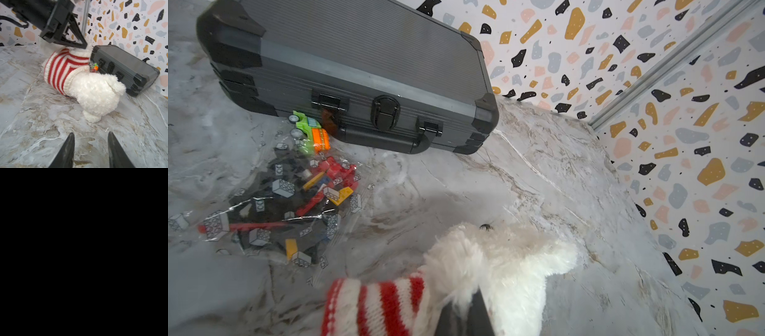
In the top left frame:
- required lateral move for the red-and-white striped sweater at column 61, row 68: Left
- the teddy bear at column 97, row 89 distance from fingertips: 152 millimeters
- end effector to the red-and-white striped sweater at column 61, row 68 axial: 183 millimeters
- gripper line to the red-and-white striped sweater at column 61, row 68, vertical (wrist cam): Up: 5 millimeters
